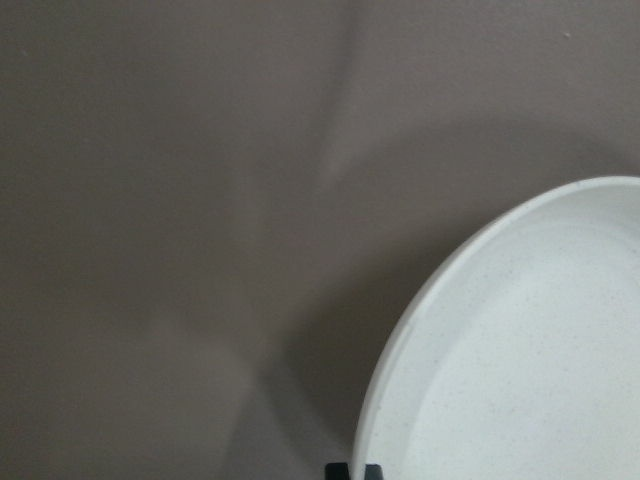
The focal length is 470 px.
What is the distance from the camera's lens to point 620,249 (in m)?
0.19

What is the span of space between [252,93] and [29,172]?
82 millimetres

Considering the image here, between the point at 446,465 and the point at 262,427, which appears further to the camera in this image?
the point at 262,427

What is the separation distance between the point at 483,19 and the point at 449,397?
5.73 inches

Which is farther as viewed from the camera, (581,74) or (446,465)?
(581,74)

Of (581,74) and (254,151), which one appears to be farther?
(581,74)

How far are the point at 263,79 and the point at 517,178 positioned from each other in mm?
113

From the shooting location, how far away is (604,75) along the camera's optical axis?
0.20m

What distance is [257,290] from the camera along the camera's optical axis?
184 mm

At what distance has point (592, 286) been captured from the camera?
0.19 metres

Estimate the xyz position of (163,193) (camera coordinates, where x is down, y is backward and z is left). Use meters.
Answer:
(-0.018, -0.171, 0.058)

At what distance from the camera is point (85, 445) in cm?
18.1

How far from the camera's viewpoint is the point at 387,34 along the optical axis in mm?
175

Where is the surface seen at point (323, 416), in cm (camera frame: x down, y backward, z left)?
(7.4, -19.9, -0.1)

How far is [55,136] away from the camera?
16.1cm

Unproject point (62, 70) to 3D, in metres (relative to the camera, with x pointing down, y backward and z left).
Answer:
(-0.059, -0.158, 0.088)

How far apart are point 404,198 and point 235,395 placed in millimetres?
106

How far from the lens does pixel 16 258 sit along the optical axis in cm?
16.5

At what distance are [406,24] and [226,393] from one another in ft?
0.53

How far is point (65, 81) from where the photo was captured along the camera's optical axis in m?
0.16
